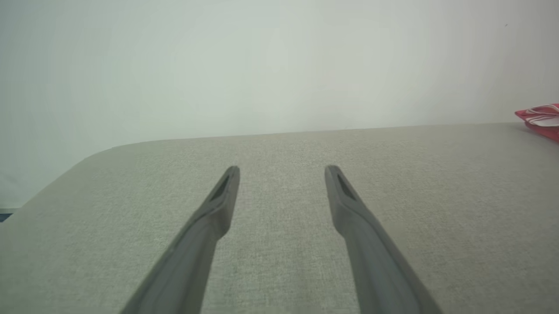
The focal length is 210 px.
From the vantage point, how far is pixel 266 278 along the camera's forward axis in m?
0.171

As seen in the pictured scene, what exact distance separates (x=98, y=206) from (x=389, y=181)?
0.361 meters

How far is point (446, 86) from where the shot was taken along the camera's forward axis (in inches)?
22.44

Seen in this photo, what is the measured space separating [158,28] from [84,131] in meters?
0.353

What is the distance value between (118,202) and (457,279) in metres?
0.356

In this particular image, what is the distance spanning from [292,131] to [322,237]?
1.445 ft

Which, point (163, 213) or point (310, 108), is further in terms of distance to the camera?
point (310, 108)

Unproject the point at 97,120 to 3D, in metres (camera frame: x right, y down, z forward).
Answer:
(-0.487, -0.124, 0.549)

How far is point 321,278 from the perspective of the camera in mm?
169

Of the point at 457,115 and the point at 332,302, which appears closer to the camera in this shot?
the point at 332,302

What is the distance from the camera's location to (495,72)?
55.5cm

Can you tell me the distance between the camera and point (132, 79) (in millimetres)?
510

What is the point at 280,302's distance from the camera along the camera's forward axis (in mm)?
157

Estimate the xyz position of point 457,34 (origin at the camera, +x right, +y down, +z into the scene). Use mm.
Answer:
(442, -330, 504)

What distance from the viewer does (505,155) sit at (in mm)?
317

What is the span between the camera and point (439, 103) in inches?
23.38

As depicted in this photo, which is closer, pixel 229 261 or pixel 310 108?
pixel 229 261
